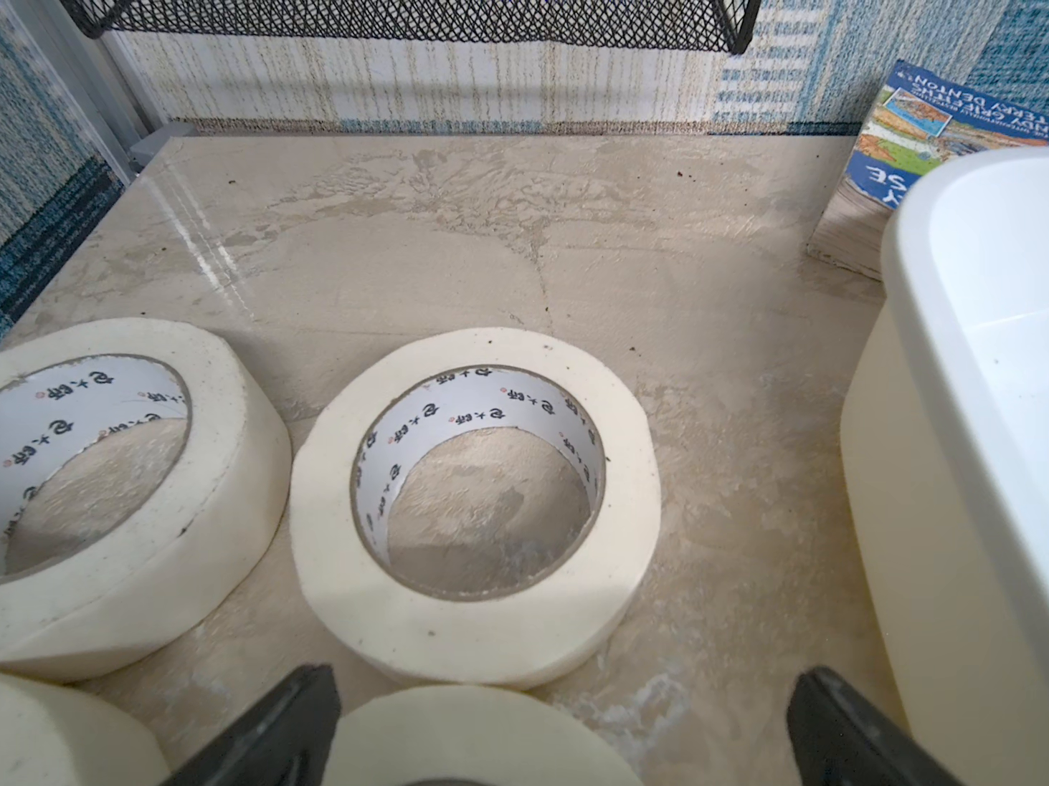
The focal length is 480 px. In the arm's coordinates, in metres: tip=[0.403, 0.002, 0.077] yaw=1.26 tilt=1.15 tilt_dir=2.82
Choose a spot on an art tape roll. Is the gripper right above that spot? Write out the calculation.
Art tape roll: pixel (66, 622)
Going straight down, the gripper lands at: (573, 716)
Offset right in the picture ≈ -0.130 m
Offset up in the picture ≈ 0.019 m
Picture right, in the arm's axes = (cos(yaw), sin(yaw)) = (cos(1.26), sin(1.26)) = (0.306, 0.952)
Picture up, in the arm's axes = (-sin(yaw), cos(yaw)) = (-0.952, 0.306)
Move = offset right · picture right + offset up · picture up = -0.130 · (0.306, 0.952) + 0.019 · (-0.952, 0.306) = (-0.058, -0.118) m
Target = tip + move = (0.403, 0.002) + (-0.058, -0.118) = (0.345, -0.116) m
Length of the move = √((-0.058)² + (-0.118)²) = 0.131 m
Lined up (within 0.02 m)? 0.131 ≥ 0.02, so no
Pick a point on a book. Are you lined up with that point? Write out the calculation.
Book: pixel (936, 120)
Going straight down, the gripper lands at: (573, 716)
Offset right in the picture ≈ 0.229 m
Offset up in the picture ≈ 0.305 m
Picture right, in the arm's axes = (cos(yaw), sin(yaw)) = (cos(1.26), sin(1.26)) = (0.306, 0.952)
Picture up, in the arm's axes = (-sin(yaw), cos(yaw)) = (-0.952, 0.306)
Move = offset right · picture right + offset up · picture up = 0.229 · (0.306, 0.952) + 0.305 · (-0.952, 0.306) = (-0.220, 0.311) m
Target = tip + move = (0.403, 0.002) + (-0.220, 0.311) = (0.183, 0.313) m
Length of the move = √((-0.220)² + 0.311²) = 0.381 m
Lined up (within 0.02 m)? 0.381 ≥ 0.02, so no
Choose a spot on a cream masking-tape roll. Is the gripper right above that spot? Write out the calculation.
Cream masking-tape roll: pixel (41, 762)
Going straight down, the gripper lands at: (573, 716)
Offset right in the picture ≈ -0.119 m
Offset up in the picture ≈ -0.009 m
Picture right, in the arm's axes = (cos(yaw), sin(yaw)) = (cos(1.26), sin(1.26)) = (0.306, 0.952)
Picture up, in the arm's axes = (-sin(yaw), cos(yaw)) = (-0.952, 0.306)
Move = offset right · picture right + offset up · picture up = -0.119 · (0.306, 0.952) + (-0.009) · (-0.952, 0.306) = (-0.028, -0.116) m
Target = tip + move = (0.403, 0.002) + (-0.028, -0.116) = (0.375, -0.114) m
Length of the move = √((-0.028)² + (-0.116)²) = 0.119 m
Lined up (within 0.02 m)? 0.119 ≥ 0.02, so no
